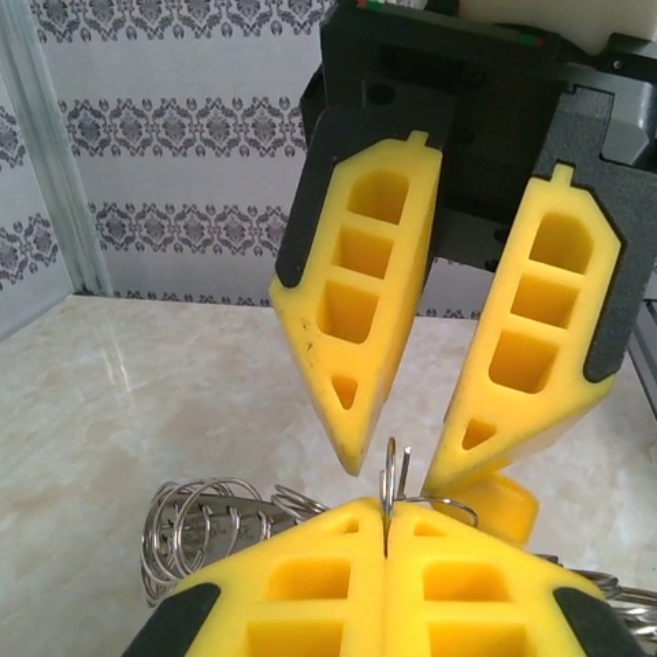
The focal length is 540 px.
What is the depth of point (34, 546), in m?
0.37
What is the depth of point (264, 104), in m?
0.64
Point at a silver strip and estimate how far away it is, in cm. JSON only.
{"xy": [6, 30], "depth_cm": 63.2}
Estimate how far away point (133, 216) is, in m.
0.75
